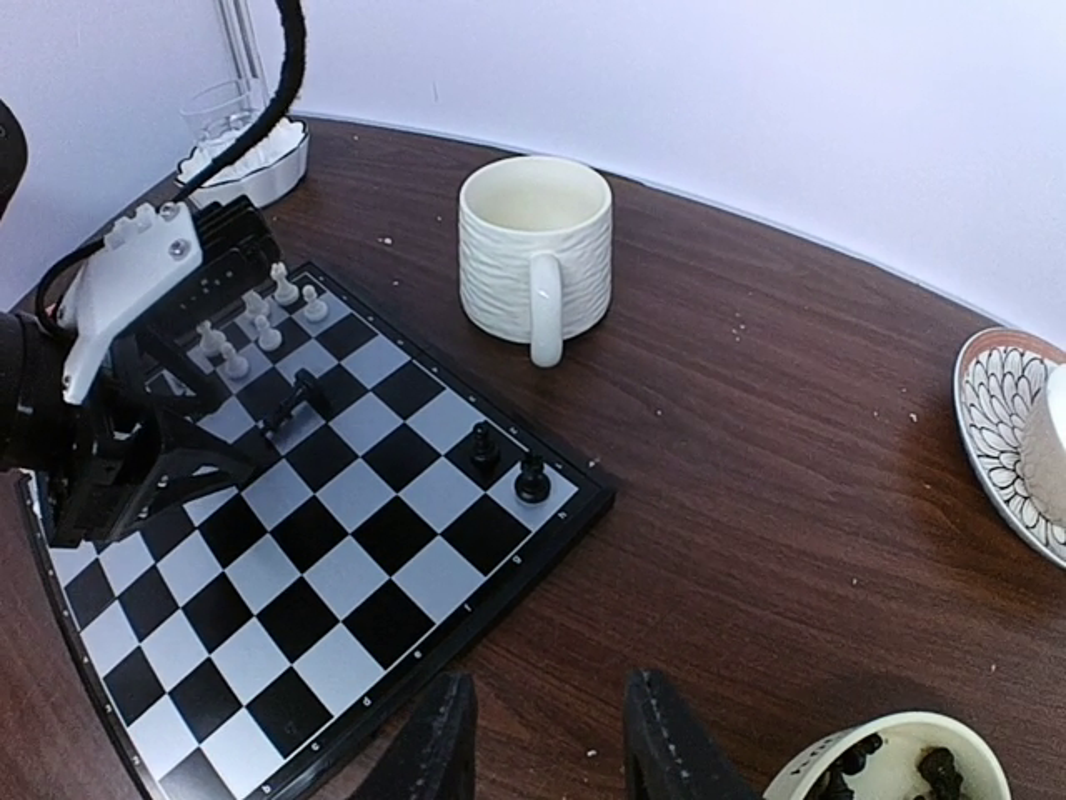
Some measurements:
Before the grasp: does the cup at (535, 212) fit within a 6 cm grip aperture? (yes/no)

no

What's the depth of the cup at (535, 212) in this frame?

36.2 cm

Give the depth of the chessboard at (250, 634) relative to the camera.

22.5 cm

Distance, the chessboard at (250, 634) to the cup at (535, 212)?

30.1 cm

